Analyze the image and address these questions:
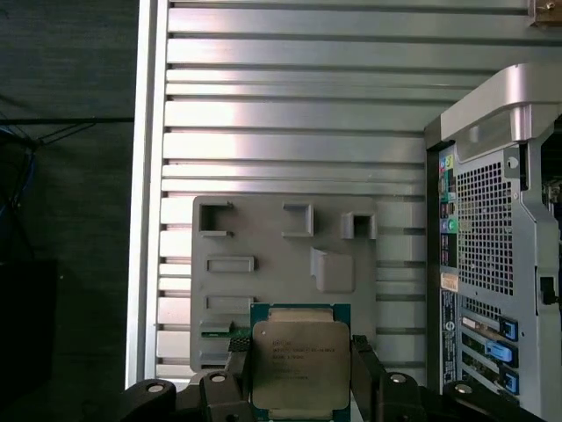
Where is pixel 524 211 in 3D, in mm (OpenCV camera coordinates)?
(186, -2, 261)

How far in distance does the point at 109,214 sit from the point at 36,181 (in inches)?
11.84

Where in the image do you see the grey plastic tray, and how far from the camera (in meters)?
(282, 255), 0.412 meters

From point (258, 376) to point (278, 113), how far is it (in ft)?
1.11

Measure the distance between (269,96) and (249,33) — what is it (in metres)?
0.08

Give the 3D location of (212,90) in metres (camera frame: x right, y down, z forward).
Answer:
(-0.082, -0.154, 0.430)

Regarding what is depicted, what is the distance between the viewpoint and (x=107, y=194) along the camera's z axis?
126.3 cm

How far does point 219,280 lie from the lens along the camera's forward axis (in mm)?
408

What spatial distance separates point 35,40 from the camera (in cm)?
131.4

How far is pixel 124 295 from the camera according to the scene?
123.6cm

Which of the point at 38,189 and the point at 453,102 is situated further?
the point at 38,189

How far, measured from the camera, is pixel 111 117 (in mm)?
1282

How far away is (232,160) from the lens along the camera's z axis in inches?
16.77

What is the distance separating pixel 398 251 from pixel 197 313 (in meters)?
0.25

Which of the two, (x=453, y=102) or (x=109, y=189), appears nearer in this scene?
(x=453, y=102)

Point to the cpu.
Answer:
(299,369)

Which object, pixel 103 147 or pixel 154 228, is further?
pixel 103 147

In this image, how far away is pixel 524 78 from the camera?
256 millimetres

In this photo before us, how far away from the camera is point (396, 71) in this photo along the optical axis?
16.93 inches
